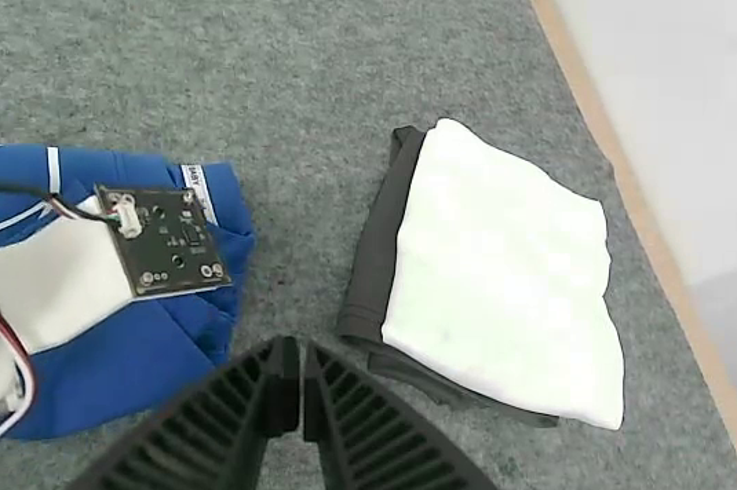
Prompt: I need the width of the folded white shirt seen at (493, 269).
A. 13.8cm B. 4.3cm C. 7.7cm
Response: A

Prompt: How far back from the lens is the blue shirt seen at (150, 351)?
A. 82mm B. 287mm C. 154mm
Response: B

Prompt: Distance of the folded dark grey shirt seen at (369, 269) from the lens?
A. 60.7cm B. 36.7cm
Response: B

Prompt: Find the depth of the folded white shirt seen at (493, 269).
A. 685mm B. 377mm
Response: B

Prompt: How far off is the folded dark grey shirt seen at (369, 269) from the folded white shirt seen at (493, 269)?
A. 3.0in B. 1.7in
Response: A

